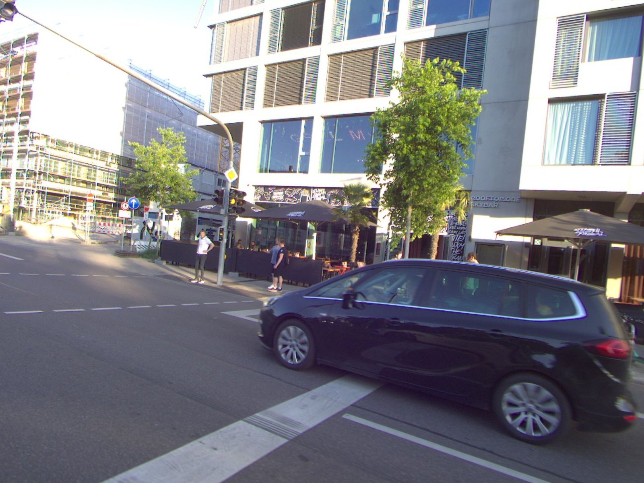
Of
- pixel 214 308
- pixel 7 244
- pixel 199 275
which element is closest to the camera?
pixel 214 308

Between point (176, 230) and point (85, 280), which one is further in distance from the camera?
point (176, 230)

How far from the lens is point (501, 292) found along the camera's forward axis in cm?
401

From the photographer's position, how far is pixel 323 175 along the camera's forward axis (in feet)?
70.7

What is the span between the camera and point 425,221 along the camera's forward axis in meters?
11.2

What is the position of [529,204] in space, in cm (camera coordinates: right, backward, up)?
(852, -1669, 147)

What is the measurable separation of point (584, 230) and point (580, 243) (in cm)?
182

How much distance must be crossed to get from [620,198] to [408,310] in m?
14.3

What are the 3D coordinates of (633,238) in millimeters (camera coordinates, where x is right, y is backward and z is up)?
(8404, -11005, 68)

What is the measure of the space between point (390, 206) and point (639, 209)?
35.6 feet

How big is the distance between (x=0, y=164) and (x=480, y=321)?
196ft

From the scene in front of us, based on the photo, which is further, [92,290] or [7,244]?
[7,244]

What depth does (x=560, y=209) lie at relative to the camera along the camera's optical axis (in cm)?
1640

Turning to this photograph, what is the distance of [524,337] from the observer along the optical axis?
382 cm

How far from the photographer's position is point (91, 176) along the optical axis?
49.0 m

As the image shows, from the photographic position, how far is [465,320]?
422cm

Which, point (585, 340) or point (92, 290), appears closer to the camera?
point (585, 340)

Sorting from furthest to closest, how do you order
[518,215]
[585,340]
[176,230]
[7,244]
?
[176,230] > [7,244] > [518,215] > [585,340]

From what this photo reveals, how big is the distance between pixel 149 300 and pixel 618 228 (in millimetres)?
12977

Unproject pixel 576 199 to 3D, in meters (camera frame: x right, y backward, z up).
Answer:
(9.79, -15.68, 1.57)

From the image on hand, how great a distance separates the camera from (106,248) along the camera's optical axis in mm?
24344

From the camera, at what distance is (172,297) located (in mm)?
10315

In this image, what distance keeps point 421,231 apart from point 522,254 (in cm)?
779
